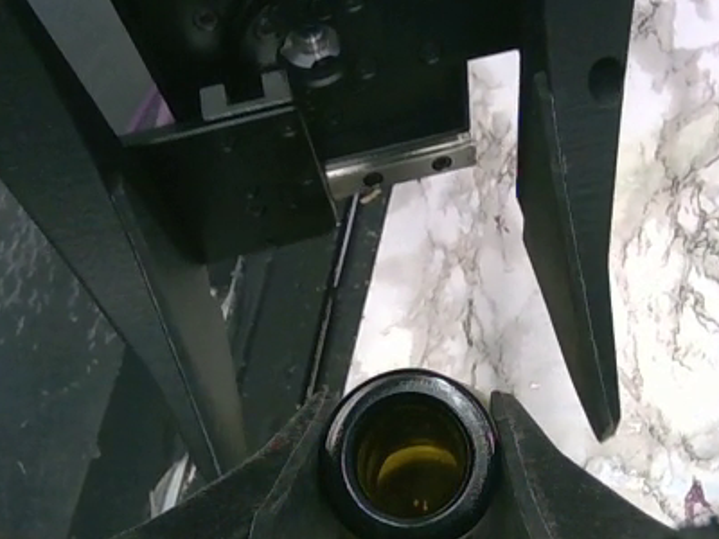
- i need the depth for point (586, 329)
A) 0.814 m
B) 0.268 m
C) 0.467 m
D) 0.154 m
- D)
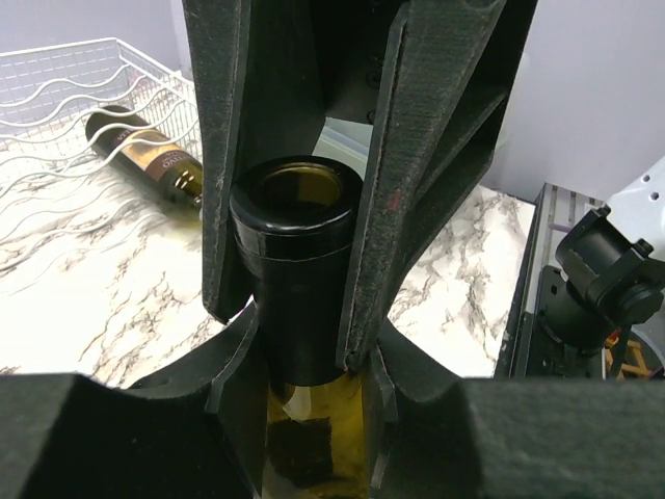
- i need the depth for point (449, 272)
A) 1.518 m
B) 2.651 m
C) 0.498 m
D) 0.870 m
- C)
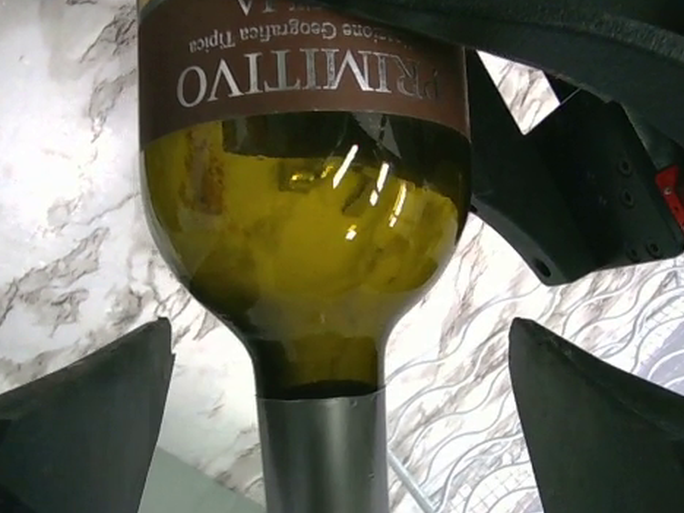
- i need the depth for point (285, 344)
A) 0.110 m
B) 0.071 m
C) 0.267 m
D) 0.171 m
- A)
